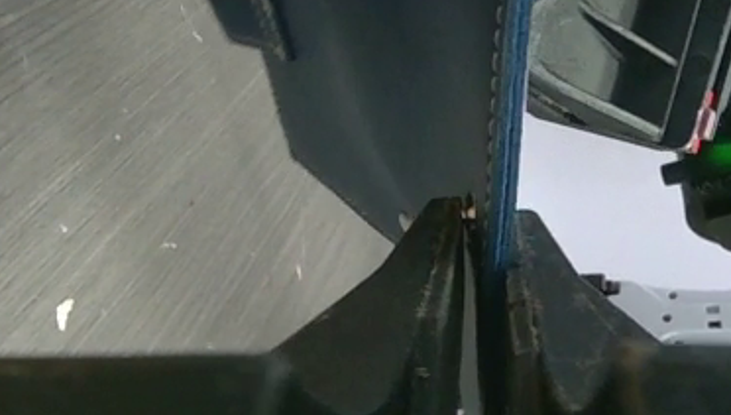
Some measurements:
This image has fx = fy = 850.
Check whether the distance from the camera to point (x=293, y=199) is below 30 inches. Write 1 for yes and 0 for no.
1

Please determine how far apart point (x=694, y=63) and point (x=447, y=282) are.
6.5 inches

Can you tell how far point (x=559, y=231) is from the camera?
34.6 inches

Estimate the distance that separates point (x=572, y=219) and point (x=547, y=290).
31.2 inches

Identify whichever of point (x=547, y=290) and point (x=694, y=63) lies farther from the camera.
point (x=694, y=63)

